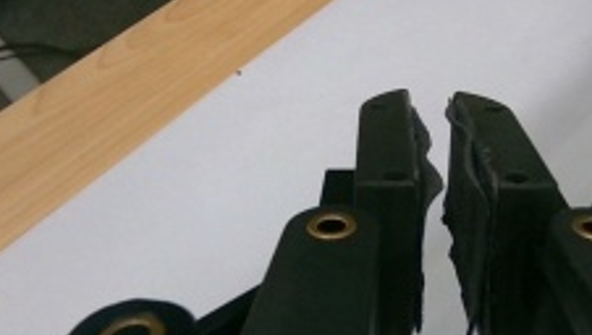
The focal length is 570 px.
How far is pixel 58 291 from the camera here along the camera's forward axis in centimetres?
24.1

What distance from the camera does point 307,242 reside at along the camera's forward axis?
0.249ft

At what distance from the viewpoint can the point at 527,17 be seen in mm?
281

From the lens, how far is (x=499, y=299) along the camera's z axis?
85 millimetres

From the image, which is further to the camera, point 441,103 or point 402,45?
point 402,45

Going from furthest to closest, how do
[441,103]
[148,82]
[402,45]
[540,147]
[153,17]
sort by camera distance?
[153,17] > [148,82] > [402,45] > [441,103] > [540,147]

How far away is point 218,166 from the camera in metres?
0.262

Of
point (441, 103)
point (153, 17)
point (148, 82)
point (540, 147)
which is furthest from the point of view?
point (153, 17)

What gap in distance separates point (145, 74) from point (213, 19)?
0.053m

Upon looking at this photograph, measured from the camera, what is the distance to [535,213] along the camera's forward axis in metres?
0.080

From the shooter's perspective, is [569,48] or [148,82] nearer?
[569,48]

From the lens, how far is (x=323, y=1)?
346mm

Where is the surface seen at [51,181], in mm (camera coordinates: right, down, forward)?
(-117, 7, 301)

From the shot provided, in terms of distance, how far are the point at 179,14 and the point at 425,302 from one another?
239 mm

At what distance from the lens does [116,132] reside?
312 millimetres

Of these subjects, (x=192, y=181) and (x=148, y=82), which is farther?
(x=148, y=82)

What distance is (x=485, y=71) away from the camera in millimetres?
264

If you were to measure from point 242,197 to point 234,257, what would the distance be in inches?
1.11

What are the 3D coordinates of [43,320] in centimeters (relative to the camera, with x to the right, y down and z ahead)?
(-9.4, 5.8, 23.5)

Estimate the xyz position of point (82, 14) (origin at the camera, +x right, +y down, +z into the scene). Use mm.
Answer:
(-498, -366, 1455)

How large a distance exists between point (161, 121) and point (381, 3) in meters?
0.132

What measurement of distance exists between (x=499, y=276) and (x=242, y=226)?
0.167 metres

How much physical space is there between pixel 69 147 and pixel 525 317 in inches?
10.76
